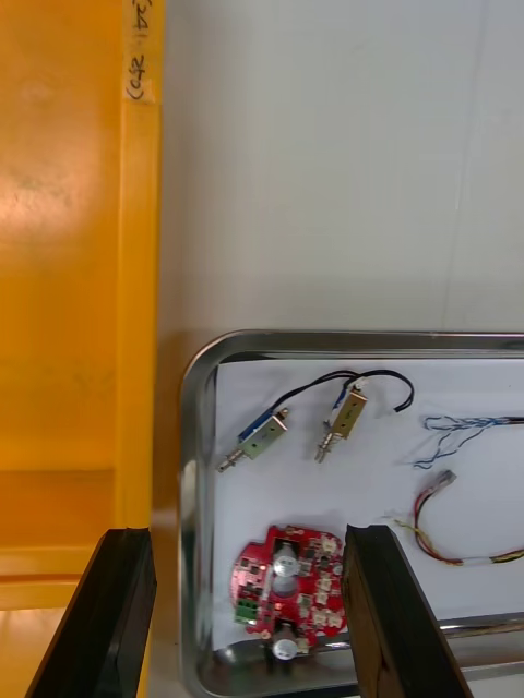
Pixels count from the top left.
- measured depth of the board @ (289, 589): 11.6 inches
- the board @ (289, 589) distance from pixel (348, 68): 13.2 inches
- pixel (151, 337) or pixel (75, 79) nearer camera: pixel (151, 337)
- pixel (348, 68) camera depth: 9.6 inches
- dist pixel (151, 337) to pixel (370, 502): 8.0 inches
- pixel (498, 48) distance from lens: 10.1 inches
- Distance (pixel (462, 21), pixel (75, 79)): 8.8 inches
- more remote of pixel (64, 203) and pixel (370, 502): pixel (370, 502)
